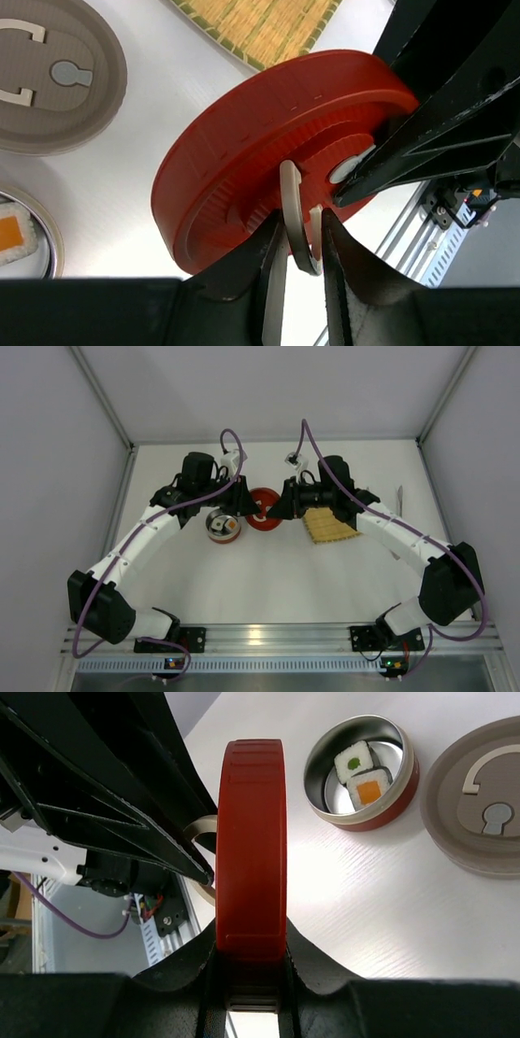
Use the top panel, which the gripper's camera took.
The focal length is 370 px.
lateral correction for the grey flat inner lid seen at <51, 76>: left
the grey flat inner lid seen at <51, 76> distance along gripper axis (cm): 12.2
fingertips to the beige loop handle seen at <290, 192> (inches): 1.2
